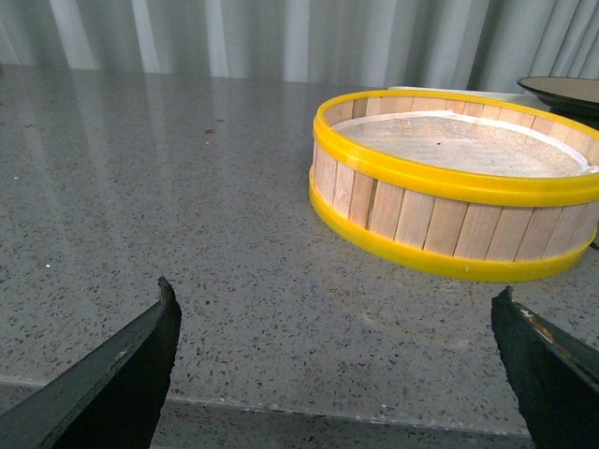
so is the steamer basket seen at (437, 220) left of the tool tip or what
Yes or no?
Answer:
no
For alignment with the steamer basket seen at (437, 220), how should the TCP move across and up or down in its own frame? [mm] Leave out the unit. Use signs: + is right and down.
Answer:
(70, 31)
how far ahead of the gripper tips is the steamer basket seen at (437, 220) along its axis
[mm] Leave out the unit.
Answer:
108
